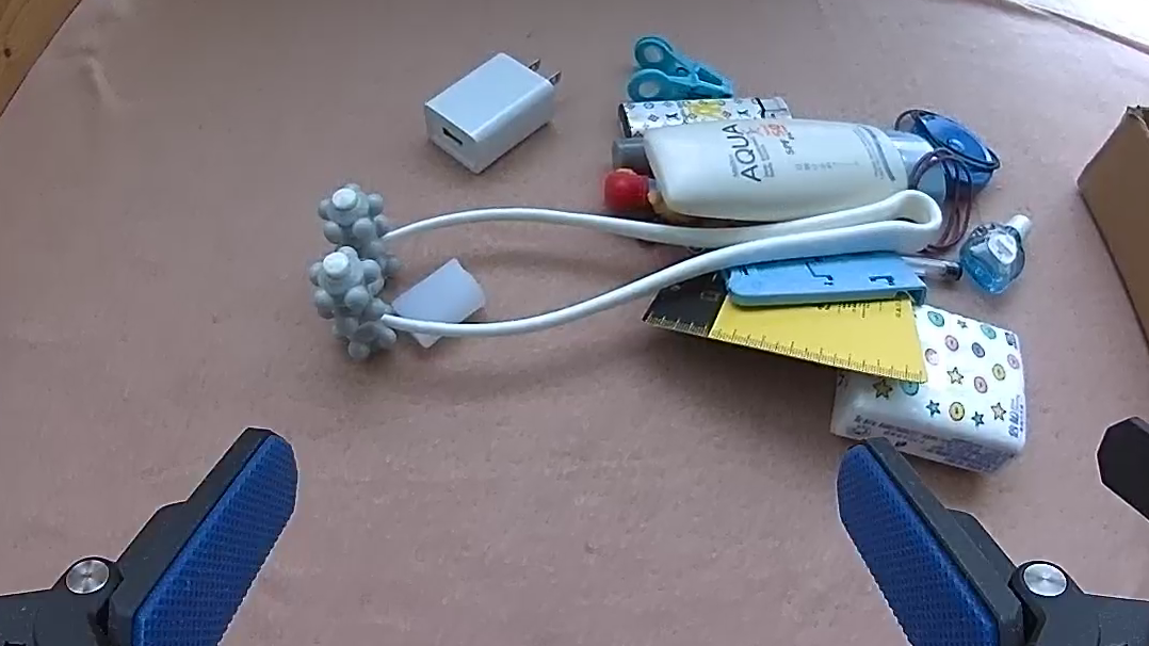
Horizontally in the photo, is the path from the white charger to the blue clip to the right or to the left?
Answer:
right
I'm curious, is the white charger narrower than 0.03 m? True or false?
Answer:
False
